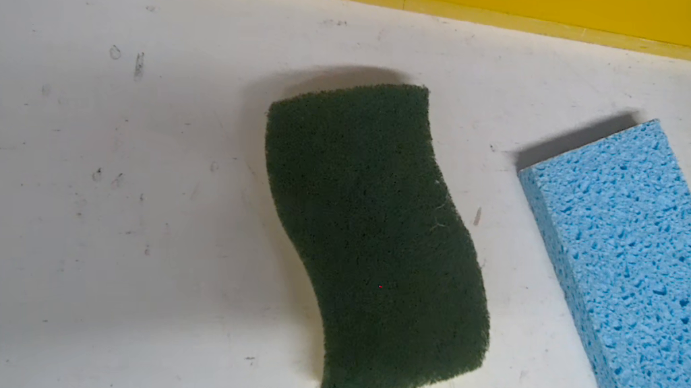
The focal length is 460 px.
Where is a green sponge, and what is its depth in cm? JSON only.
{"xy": [371, 221], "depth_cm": 17.5}
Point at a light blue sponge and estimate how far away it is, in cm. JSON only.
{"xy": [632, 254], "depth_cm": 20.7}
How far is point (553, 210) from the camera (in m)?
0.203
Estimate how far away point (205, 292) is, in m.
0.182
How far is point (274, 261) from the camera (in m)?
0.189
